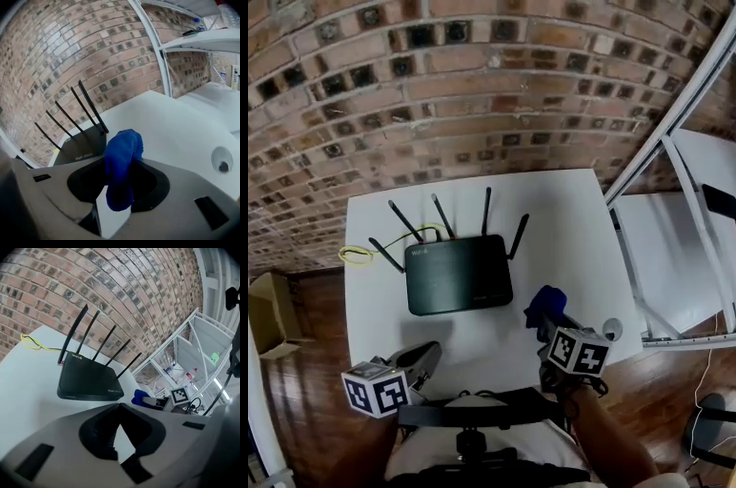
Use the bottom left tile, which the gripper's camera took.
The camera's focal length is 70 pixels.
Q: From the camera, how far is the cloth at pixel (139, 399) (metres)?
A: It's about 0.298 metres away.
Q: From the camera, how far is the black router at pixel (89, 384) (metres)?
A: It's about 0.213 metres away.
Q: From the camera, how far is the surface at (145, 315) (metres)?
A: It's about 0.458 metres away.
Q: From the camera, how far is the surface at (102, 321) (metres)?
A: It's about 0.395 metres away.
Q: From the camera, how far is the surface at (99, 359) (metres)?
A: It's about 0.468 metres away.
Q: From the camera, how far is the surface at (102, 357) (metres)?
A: It's about 0.535 metres away.
